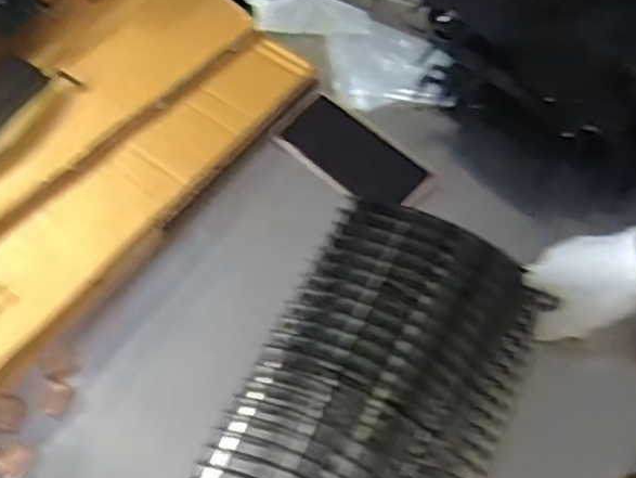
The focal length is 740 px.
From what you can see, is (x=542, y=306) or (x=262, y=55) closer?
(x=542, y=306)

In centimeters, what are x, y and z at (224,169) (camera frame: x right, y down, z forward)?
(-9.3, -7.1, 75.1)

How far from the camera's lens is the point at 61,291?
0.69 meters

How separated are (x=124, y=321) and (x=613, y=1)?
544 mm

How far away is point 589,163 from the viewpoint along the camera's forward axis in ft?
2.25

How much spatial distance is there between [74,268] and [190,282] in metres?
0.10

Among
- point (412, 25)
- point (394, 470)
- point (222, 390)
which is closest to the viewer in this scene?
point (394, 470)

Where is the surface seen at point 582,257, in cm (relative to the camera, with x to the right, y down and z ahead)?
(21.1, 1.4, 59.0)

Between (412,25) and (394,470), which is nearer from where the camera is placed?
(394,470)

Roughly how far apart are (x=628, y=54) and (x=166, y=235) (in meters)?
0.49

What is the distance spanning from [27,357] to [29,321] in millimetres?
30

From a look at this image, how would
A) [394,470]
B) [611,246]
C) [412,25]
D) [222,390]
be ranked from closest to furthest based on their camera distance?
1. [611,246]
2. [394,470]
3. [222,390]
4. [412,25]

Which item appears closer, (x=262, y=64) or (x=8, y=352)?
(x=8, y=352)

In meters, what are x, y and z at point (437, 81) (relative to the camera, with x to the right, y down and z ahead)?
(0.124, -0.163, 0.753)

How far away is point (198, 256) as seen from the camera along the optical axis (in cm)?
72.1

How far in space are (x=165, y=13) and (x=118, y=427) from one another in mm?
441

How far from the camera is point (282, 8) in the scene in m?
0.77

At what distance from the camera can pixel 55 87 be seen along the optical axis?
30.57 inches

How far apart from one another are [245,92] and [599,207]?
0.38 metres

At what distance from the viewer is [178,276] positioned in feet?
2.34

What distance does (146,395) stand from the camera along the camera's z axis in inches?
27.50

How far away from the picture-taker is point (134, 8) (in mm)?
826

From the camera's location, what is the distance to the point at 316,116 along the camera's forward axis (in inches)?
29.92
